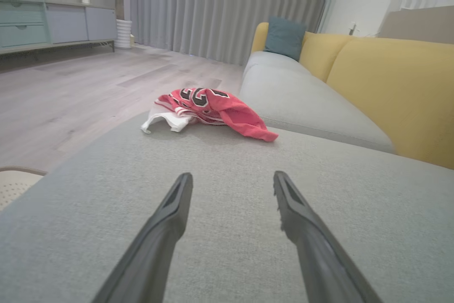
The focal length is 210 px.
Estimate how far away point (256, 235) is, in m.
0.228
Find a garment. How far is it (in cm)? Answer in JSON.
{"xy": [210, 106], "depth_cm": 37.5}
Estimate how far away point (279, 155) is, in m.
0.370
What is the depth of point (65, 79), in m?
1.532
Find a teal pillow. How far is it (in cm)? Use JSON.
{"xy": [285, 30], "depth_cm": 243.0}
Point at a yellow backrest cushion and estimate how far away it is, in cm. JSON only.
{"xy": [423, 85], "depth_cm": 67.1}
